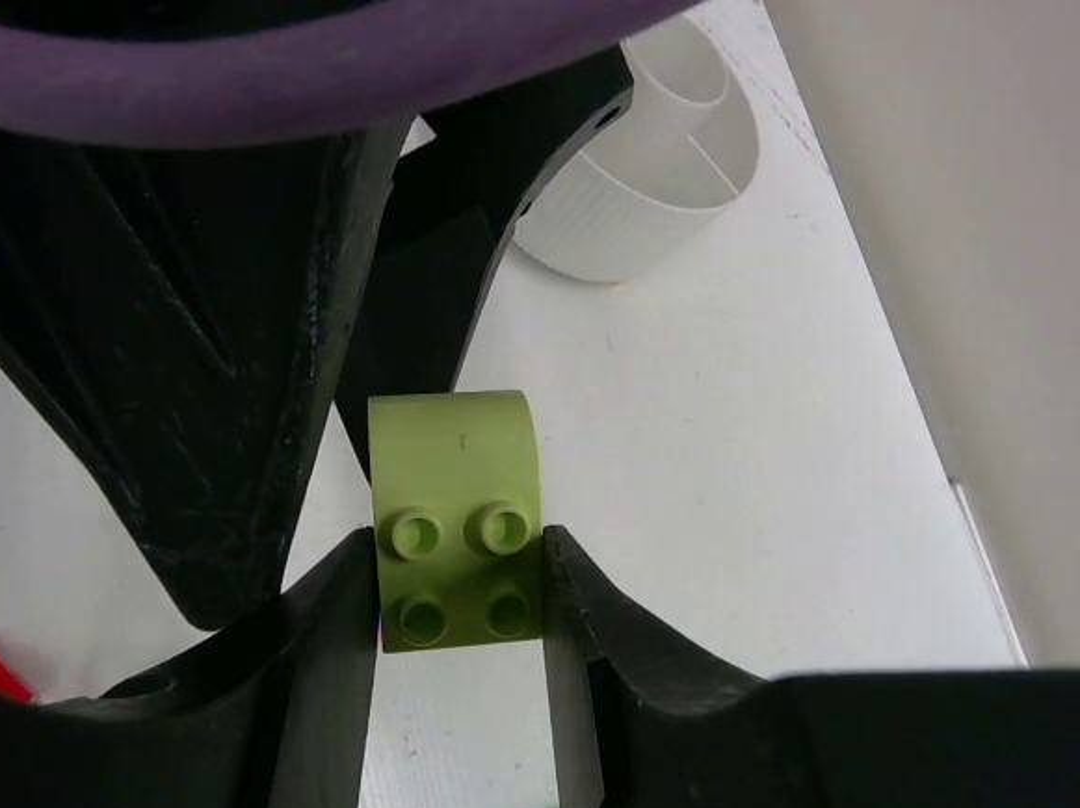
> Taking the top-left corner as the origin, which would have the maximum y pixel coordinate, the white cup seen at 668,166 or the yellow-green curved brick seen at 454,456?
the yellow-green curved brick
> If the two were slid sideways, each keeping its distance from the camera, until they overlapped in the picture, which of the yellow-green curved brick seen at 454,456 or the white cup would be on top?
the yellow-green curved brick
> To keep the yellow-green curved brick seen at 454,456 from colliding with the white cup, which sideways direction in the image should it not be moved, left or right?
right
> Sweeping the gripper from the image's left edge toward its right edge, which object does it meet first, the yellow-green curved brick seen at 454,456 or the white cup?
the yellow-green curved brick
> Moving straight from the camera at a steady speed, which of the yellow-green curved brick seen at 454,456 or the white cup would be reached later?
the white cup
